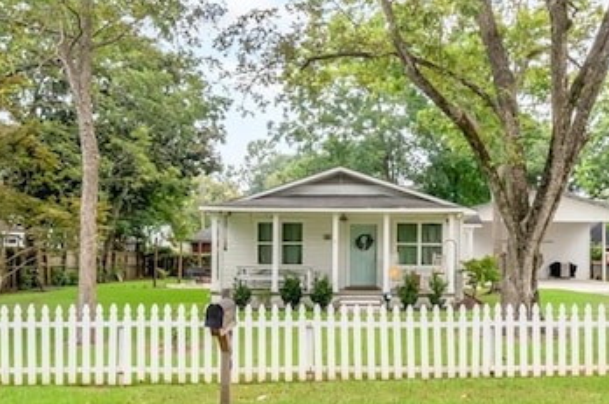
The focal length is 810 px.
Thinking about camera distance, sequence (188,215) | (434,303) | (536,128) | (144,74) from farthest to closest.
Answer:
(188,215) → (144,74) → (536,128) → (434,303)

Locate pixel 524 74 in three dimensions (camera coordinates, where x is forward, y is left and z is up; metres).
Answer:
(18.76, -5.22, 3.03)

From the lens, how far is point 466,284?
24.2m

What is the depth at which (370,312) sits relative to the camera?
8692mm

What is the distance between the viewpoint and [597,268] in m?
34.4

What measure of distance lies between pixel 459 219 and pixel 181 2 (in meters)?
11.6

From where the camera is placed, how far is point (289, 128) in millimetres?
37375

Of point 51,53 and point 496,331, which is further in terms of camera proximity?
point 51,53

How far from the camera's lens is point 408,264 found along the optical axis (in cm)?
2138

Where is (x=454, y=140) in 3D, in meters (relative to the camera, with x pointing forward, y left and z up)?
(26.12, -4.89, 1.99)

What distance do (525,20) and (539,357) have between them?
973 centimetres

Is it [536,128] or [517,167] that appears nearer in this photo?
[517,167]

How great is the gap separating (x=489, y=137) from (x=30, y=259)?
58.1ft

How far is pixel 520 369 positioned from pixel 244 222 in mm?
13530

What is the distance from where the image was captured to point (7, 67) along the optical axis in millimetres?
18035

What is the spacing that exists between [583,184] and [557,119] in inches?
1187

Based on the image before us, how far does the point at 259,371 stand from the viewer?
8689 millimetres

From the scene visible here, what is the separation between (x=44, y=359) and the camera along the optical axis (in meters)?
8.71

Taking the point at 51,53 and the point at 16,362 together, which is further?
the point at 51,53

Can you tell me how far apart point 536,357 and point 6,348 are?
5452mm

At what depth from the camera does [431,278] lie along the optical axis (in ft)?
63.4

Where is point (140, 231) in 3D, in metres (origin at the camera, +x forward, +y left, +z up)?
(38.49, 7.47, -1.31)

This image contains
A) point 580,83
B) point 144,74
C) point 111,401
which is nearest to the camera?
point 111,401
